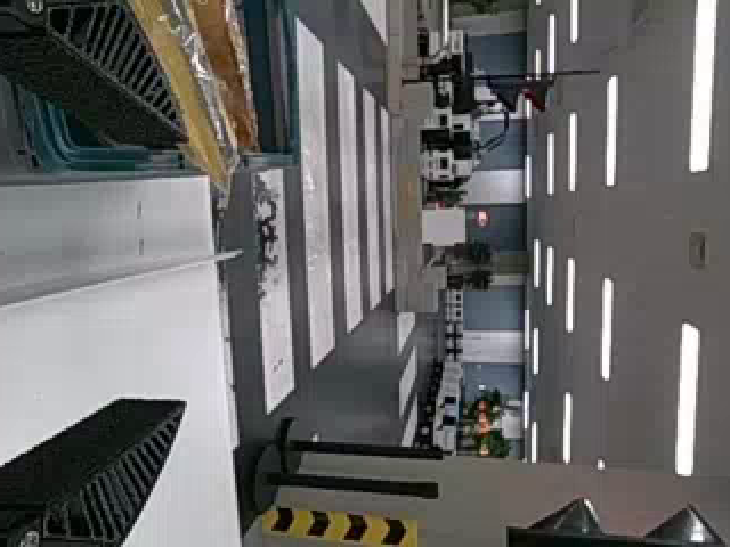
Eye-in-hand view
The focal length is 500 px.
Which sits closer to the camera, the spot at pixel (724, 520) or the spot at pixel (124, 320), in this frame?
Answer:
the spot at pixel (124, 320)
Identify whichever of the spot at pixel (591, 96) and the spot at pixel (459, 64) lies farther from the camera.
Answer:
the spot at pixel (459, 64)
Distance, the spot at pixel (724, 520) to the spot at pixel (124, 320), in meters?
Answer:
2.91m
Quick one: depth of the spot at pixel (284, 249), in meters?
Answer:
2.82m
How far away does the spot at pixel (386, 229) sit from the point where this was shot, in meters?
Answer:
6.02m
What's the camera depth reading for the spot at pixel (607, 90), in meters?
Answer:
6.07m
